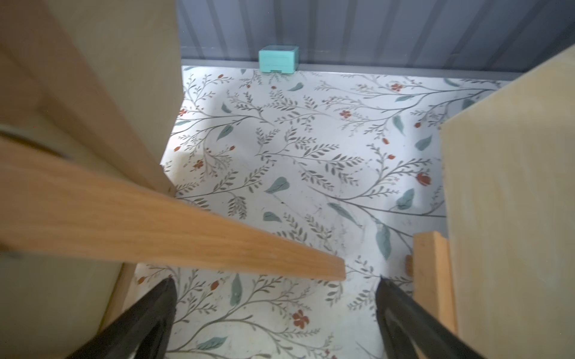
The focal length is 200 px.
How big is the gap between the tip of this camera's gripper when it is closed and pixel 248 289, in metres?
0.125

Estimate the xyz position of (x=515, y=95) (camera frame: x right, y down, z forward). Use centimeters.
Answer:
(15.5, -4.9, 13.2)

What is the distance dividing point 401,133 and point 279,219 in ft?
0.624

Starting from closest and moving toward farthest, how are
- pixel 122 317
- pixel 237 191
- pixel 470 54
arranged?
1. pixel 122 317
2. pixel 237 191
3. pixel 470 54

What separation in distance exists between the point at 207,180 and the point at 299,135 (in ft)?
0.443

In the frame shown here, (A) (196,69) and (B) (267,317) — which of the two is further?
(A) (196,69)

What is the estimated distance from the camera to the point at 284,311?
19.1 centimetres

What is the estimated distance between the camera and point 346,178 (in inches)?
9.57

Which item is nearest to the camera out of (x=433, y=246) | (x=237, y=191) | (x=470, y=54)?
(x=433, y=246)

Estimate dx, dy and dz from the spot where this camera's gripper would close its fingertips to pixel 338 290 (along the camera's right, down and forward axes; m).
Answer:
(0.057, 0.052, 0.098)

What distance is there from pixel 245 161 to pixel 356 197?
0.478 ft

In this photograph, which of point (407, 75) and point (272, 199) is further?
point (407, 75)

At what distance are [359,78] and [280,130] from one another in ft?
0.501

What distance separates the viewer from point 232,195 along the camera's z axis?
0.824 ft

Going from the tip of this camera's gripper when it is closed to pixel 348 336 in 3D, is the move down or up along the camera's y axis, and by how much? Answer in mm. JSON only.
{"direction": "down", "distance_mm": 81}

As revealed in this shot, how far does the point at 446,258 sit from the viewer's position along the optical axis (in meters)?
0.148

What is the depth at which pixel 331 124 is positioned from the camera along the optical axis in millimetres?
280

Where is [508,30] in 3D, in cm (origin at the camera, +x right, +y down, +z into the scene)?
(31.2, -18.4, 27.3)

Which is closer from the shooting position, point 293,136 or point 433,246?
point 433,246

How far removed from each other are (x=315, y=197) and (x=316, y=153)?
0.057m

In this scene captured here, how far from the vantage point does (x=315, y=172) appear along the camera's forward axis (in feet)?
0.822

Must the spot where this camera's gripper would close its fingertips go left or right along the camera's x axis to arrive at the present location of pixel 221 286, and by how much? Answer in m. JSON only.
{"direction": "left", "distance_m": 0.059}

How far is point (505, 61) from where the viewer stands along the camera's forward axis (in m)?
0.303

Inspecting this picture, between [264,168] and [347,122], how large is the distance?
130mm

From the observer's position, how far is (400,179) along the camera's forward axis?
0.773 feet

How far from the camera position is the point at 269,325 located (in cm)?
18.8

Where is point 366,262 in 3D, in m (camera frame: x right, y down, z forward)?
(0.088, 0.081, 0.201)
